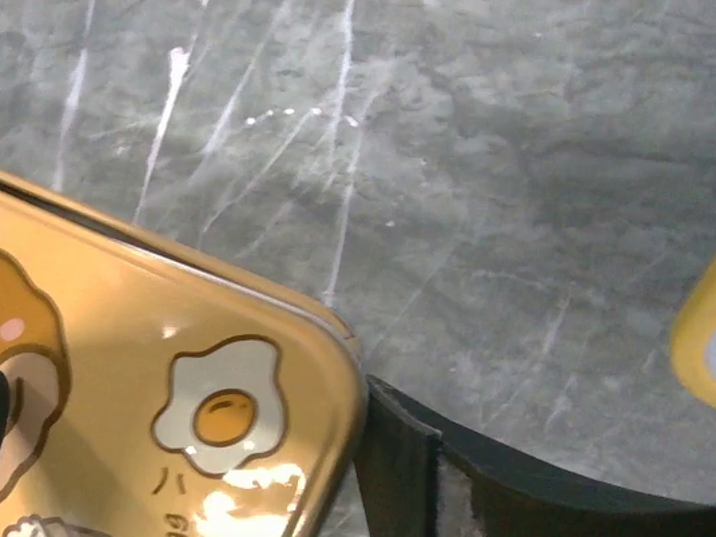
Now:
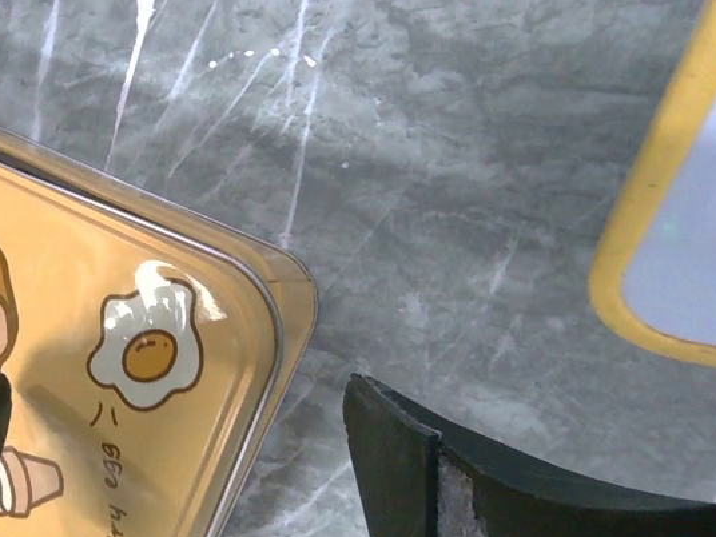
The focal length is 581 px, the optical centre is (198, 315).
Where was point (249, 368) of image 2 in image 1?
[340, 428]
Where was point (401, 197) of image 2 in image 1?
[449, 256]
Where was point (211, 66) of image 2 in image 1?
[249, 122]
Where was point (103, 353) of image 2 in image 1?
[170, 414]
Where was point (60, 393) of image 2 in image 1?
[118, 457]
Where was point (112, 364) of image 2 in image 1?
[181, 426]
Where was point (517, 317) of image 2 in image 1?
[572, 377]
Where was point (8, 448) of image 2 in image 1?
[52, 518]
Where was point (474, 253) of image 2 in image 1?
[525, 312]
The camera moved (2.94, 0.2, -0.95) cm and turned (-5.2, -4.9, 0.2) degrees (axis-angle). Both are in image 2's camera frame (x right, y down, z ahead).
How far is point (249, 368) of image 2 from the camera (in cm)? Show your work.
Match in image 1: (340, 428)
Lens distortion: small
Without the rotation = (340, 428) rotated by (5.2, 4.9, -0.2) degrees = (392, 376)
Disparity in x = 392 − 249 = 143 px
Pixels from centre = 392 − 198 = 194 px
Depth = (focal length × move right − pixels from centre × move ahead) ÷ disparity = (581 × 2.94 − 194 × (-0.95)) ÷ 143 = (1708.14 − (-184.3)) ÷ 143 = 1892.44 ÷ 143 = 13.2 cm
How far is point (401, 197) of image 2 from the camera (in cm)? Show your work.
Match in image 1: (449, 256)
Lens distortion: small
Without the rotation = (449, 256) rotated by (5.2, 4.9, -0.2) degrees = (514, 197)
Disparity in x = 514 − 401 = 113 px
Pixels from centre = 514 − 198 = 316 px
Depth = (focal length × move right − pixels from centre × move ahead) ÷ disparity = (581 × 2.94 − 316 × (-0.95)) ÷ 113 = (1708.14 − (-300.2)) ÷ 113 = 2008.34 ÷ 113 = 17.8 cm
